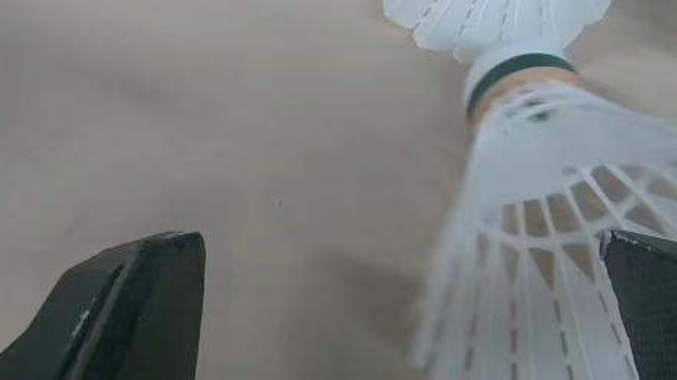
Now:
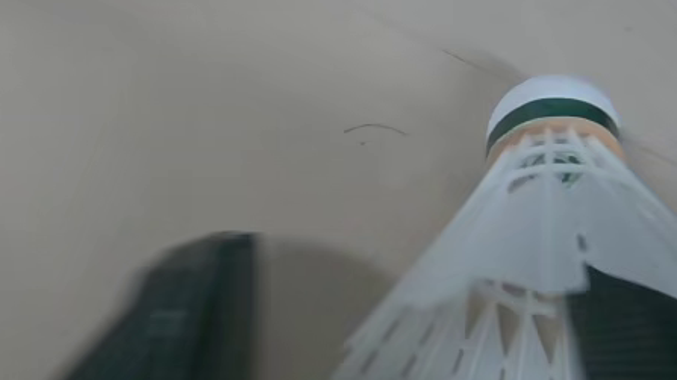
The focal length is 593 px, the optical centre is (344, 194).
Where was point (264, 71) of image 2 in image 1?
out of view
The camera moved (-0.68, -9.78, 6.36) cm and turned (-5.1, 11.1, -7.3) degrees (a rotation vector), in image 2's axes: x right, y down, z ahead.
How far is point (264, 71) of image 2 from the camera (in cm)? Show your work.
In image 1: out of view, so can't triangulate
Depth by eye ≈ 12.2 cm
